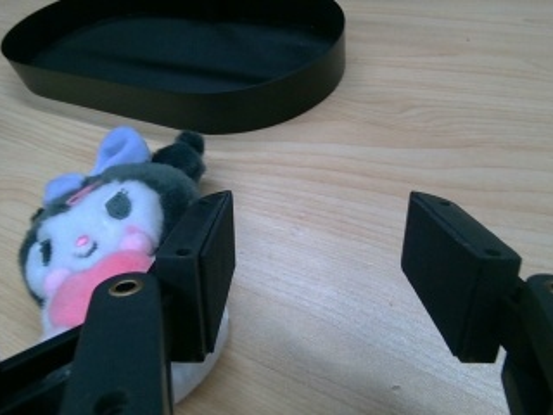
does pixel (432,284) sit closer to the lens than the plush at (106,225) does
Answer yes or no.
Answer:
Yes.
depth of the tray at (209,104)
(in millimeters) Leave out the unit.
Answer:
221
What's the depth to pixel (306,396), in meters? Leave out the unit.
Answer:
0.131
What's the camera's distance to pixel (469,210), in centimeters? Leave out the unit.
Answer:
17.2
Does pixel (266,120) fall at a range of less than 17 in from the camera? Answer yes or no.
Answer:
Yes.
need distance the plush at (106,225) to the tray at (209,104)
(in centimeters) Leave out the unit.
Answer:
11.1
